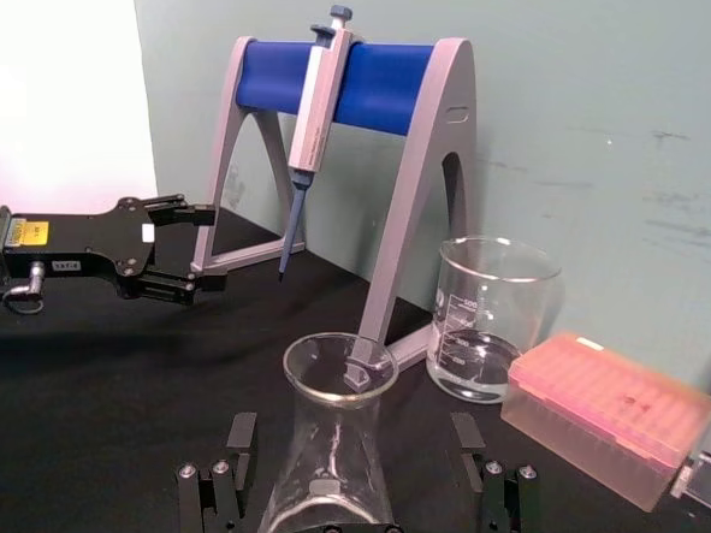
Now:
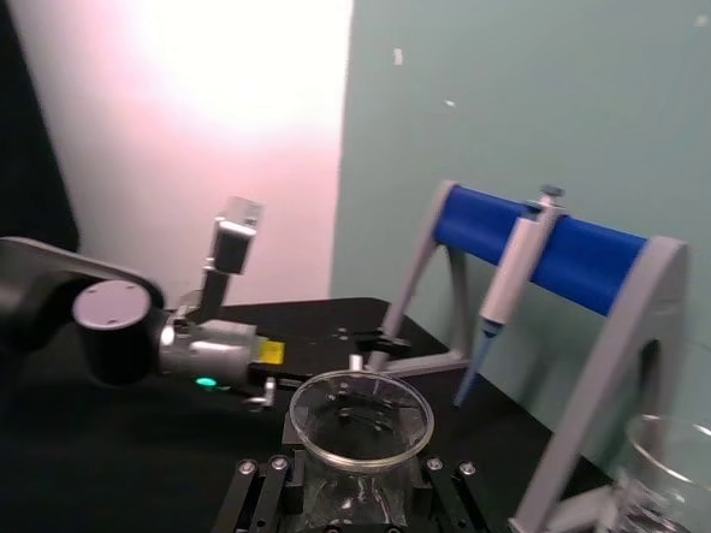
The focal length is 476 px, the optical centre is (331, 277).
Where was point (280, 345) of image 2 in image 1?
[44, 225]
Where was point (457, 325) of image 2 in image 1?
[284, 206]
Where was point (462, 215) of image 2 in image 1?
[261, 71]
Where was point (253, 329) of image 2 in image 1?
[0, 207]
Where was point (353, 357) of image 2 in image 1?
[146, 228]
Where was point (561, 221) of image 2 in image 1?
[354, 47]
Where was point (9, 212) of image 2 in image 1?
out of view
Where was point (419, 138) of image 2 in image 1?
[216, 10]
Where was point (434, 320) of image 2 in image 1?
[266, 212]
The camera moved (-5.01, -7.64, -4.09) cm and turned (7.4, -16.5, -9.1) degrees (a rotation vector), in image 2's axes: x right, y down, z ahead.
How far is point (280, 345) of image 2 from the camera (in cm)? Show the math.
In image 1: (44, 225)
Lens distortion: small
With the camera's turn undone = (44, 225) rotated by (-7.4, 16.5, 9.1) degrees = (214, 260)
Disparity in y = 260 - 345 = -85 px
Pixels from centre = 260 - 277 = -17 px
Depth = (focal length * move down - pixels from centre * move ahead) / disparity = (476 * (-7.64) - (-17) * (-4.09)) / (-85) = (-3636.64 - 69.53) / (-85) = -3706.17 / (-85) = 43.6 cm
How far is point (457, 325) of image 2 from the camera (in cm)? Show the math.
In image 1: (284, 206)
Lens distortion: small
With the camera's turn undone = (284, 206) rotated by (-7.4, 16.5, 9.1) degrees = (429, 272)
Disparity in y = 272 - 325 = -53 px
Pixels from centre = 272 - 277 = -5 px
Depth = (focal length * move down - pixels from centre * move ahead) / disparity = (476 * (-7.64) - (-5) * (-4.09)) / (-53) = (-3636.64 - 20.45) / (-53) = -3657.09 / (-53) = 69.0 cm
